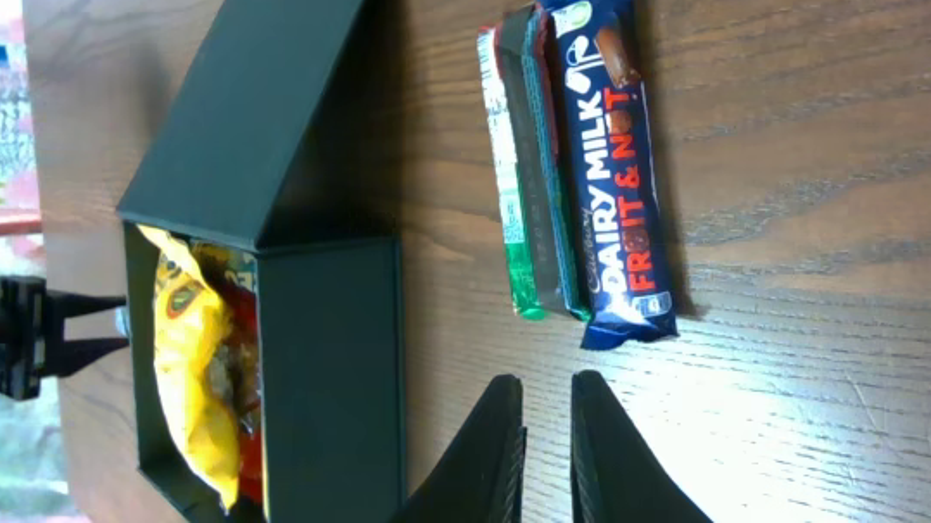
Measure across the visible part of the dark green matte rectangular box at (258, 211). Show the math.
True span ≈ 15.0 cm
Opposite edges: (120, 214), (346, 210)
Span in the image = √((346 - 120)² + (214 - 210)²) = 226 px
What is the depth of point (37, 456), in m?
1.105
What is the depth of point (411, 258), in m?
0.310
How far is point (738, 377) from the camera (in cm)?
20.0
